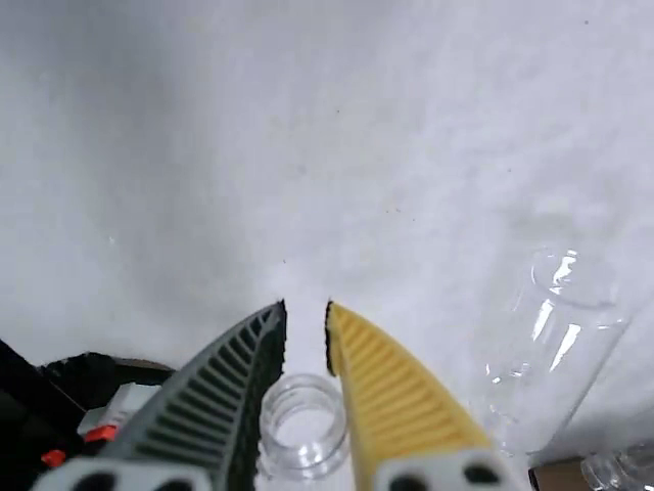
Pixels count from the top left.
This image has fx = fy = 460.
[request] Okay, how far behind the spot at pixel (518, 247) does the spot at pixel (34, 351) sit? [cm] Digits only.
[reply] 5.2
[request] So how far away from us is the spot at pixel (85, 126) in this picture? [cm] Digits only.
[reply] 16.3
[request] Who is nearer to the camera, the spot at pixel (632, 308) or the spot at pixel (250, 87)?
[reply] spot at pixel (250, 87)
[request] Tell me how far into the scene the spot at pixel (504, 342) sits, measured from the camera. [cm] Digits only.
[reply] 21.7
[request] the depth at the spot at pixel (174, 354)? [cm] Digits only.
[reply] 23.3
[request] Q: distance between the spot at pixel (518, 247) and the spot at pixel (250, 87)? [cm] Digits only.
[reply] 11.9
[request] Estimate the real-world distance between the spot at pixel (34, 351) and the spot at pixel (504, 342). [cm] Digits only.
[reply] 23.4
